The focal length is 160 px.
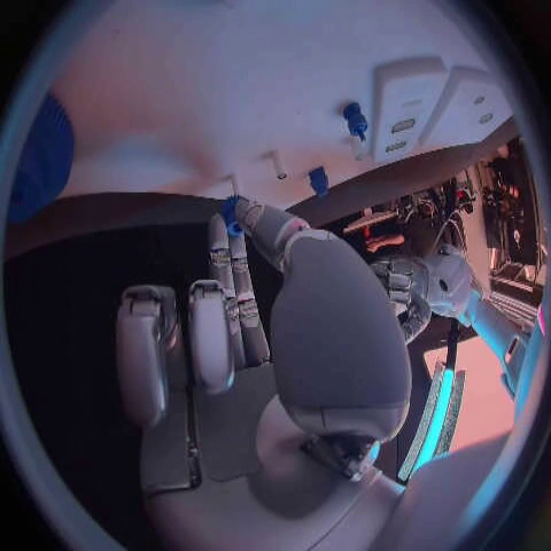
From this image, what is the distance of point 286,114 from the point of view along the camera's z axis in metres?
0.077

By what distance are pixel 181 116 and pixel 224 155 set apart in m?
0.045

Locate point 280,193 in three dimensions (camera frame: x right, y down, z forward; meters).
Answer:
(0.013, -0.089, 0.200)

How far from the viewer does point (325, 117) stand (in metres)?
0.085

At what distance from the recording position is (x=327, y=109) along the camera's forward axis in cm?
7.7

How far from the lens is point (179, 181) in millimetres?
105

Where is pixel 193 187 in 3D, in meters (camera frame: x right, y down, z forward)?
(-0.069, -0.063, 0.120)

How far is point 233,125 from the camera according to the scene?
7.6 centimetres

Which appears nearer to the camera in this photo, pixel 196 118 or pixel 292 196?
pixel 196 118

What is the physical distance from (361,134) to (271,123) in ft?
0.207

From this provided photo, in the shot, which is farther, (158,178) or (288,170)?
(288,170)

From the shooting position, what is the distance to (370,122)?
88 mm

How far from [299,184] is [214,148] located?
0.128 meters

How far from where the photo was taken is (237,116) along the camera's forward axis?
70 mm

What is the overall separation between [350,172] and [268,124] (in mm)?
158

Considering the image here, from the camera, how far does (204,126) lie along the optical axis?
0.225 feet

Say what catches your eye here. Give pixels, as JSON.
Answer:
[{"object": "board", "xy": [207, 103]}]
